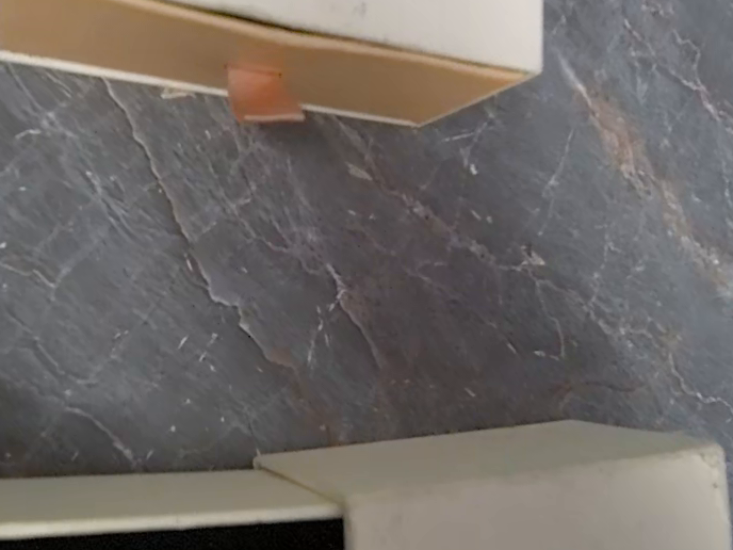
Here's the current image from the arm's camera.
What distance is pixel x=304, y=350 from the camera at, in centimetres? roughly 14.4 cm
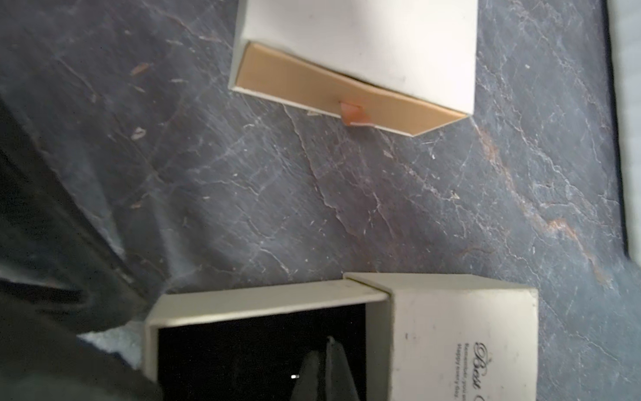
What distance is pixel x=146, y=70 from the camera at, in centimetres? roughly 10.4 cm
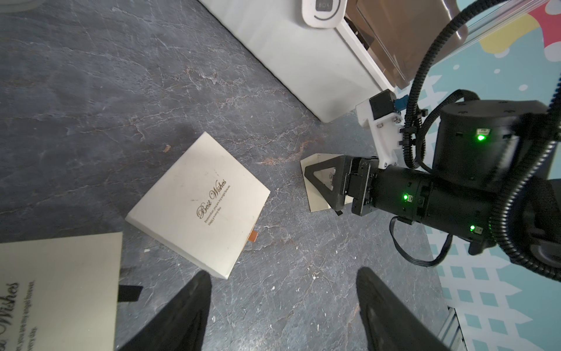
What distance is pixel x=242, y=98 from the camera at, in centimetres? roughly 28.0 cm
